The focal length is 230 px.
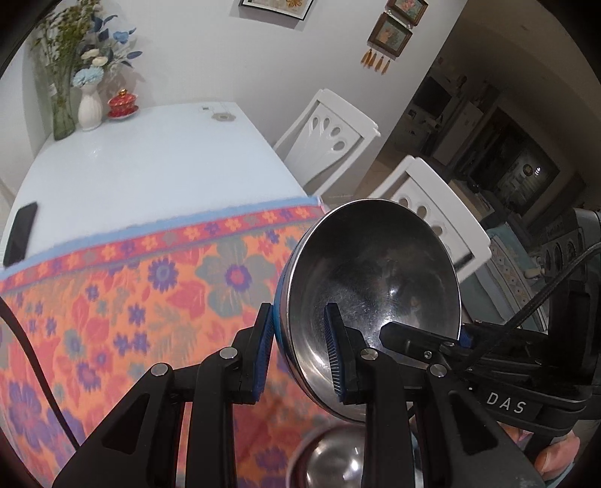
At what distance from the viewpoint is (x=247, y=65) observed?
65.7cm

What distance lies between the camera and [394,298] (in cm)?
15.6

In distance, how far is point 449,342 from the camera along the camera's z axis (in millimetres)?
96

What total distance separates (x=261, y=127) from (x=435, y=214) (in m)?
0.821

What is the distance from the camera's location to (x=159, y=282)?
289mm

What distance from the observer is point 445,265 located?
0.134m

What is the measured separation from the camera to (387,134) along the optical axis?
1.395m

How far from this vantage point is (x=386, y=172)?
105.06 inches

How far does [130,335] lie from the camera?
23.0cm

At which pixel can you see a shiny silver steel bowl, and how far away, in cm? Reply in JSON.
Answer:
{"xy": [376, 285], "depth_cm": 16.2}

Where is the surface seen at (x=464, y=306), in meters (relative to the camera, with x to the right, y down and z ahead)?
(1.457, 0.485, 1.591)

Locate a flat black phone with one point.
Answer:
[21,233]

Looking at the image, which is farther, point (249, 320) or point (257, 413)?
point (249, 320)

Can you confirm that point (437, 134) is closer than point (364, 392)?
No

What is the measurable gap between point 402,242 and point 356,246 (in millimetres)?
33

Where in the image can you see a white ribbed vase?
(89, 107)

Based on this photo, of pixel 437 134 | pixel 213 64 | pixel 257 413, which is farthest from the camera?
pixel 437 134

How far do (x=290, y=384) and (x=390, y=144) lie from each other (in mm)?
4136

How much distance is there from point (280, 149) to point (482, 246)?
83.1 cm

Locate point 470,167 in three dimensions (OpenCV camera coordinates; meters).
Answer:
(3.999, -1.931, 3.981)
